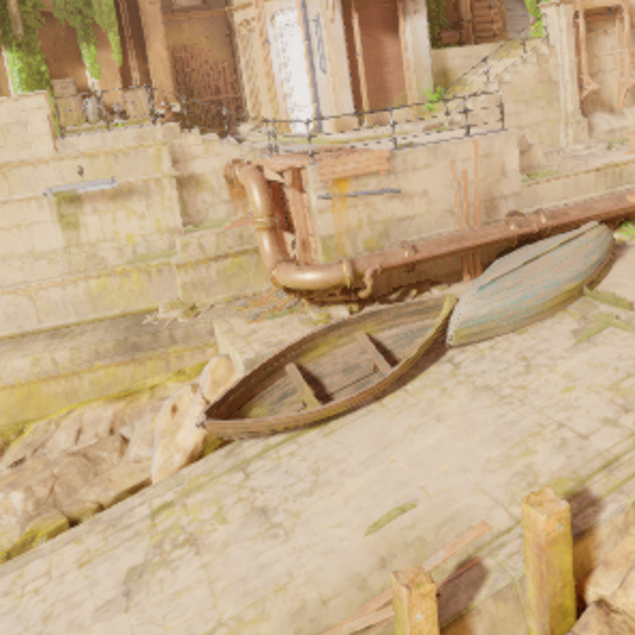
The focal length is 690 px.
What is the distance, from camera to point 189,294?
17.2 metres

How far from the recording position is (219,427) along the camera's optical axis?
42.1 ft

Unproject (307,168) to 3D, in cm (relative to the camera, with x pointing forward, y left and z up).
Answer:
(1461, 19, 330)

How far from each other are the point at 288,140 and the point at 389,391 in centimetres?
1006

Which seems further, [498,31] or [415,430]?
[498,31]

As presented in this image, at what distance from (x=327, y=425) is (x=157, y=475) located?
3481mm

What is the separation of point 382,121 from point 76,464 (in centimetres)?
1281

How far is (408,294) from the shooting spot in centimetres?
1561

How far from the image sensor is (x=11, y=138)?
16192mm

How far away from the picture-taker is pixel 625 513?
362 inches

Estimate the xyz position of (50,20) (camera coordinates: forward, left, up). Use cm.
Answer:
(2036, 826, 925)

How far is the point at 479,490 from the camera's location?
10406 millimetres

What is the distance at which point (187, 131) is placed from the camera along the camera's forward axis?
1775 cm

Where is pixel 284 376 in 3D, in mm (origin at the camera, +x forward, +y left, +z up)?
(14075, 622, -1046)

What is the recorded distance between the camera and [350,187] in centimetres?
1488

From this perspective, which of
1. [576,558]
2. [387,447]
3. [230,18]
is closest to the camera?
[576,558]

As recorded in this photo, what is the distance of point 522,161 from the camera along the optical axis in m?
16.5

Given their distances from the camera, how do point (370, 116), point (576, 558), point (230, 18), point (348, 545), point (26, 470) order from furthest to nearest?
point (230, 18)
point (370, 116)
point (26, 470)
point (348, 545)
point (576, 558)

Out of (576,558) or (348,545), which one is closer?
(576,558)

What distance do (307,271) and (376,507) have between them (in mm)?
5459

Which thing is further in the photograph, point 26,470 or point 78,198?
point 78,198

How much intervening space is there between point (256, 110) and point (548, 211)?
39.5 ft

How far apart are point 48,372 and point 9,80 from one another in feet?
32.9
